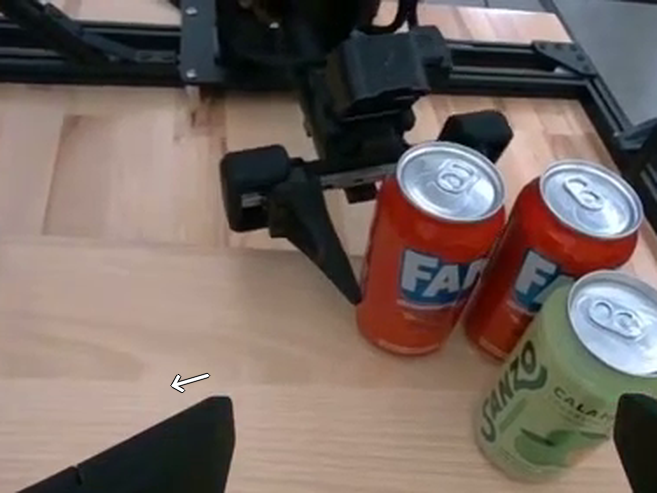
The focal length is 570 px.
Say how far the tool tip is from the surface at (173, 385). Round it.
25 centimeters

